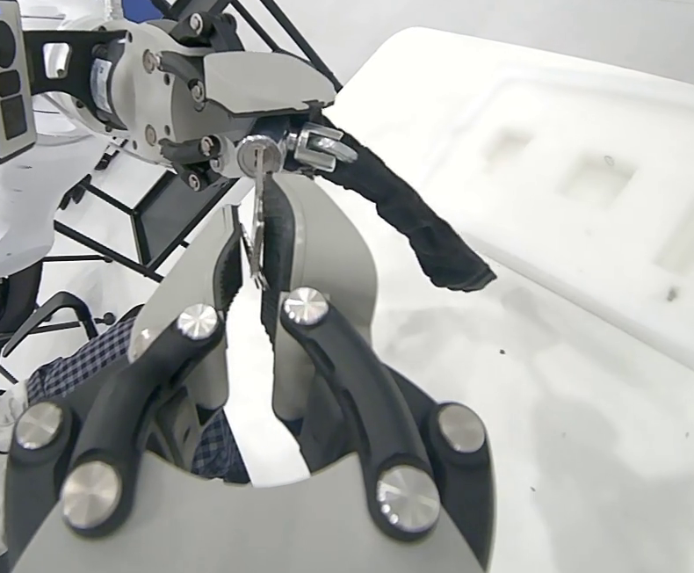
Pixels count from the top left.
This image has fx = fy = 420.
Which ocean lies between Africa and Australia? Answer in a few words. The Indian Ocean
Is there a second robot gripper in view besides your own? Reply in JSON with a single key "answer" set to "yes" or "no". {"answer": "yes"}
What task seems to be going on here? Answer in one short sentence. Two robot grippers seem to be handling a small metal item attached to a dark fabric strip.
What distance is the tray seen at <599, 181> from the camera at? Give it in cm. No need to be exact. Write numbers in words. Thirty-nine centimetres.
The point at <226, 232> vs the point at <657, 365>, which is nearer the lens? The point at <226, 232>.
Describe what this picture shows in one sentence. My gripper's grey jaws are around a thin metal piece near another robot gripper and a dark strip of fabric, above a white surface with a white recessed panel on it.
